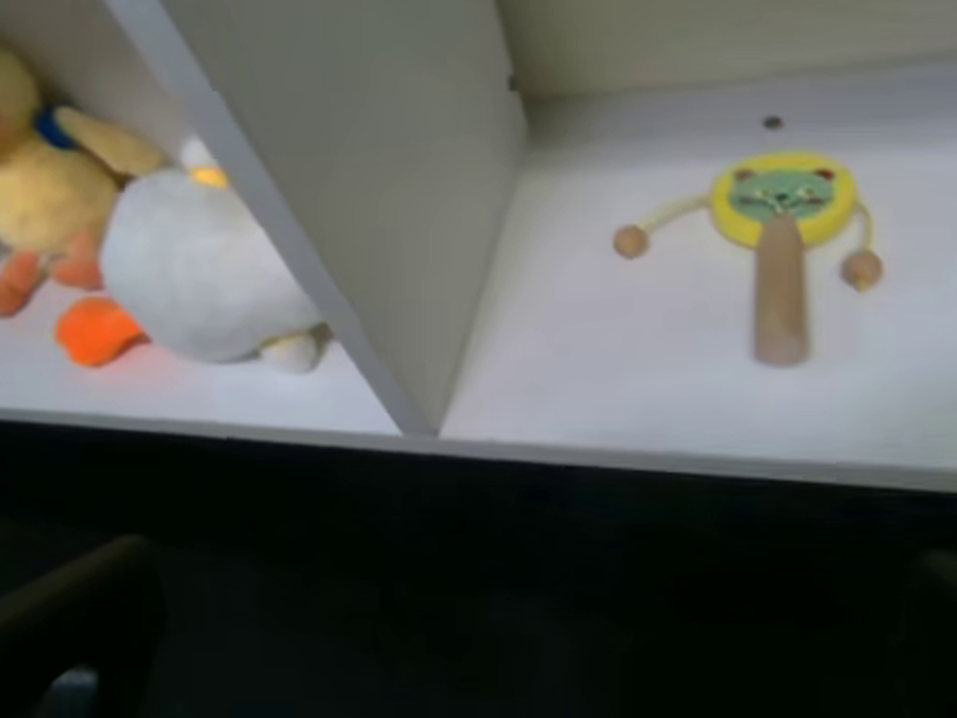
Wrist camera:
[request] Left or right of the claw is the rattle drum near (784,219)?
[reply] right
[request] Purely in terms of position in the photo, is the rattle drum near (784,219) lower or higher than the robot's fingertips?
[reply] higher
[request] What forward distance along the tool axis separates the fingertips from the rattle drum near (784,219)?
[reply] approx. 17.0 centimetres
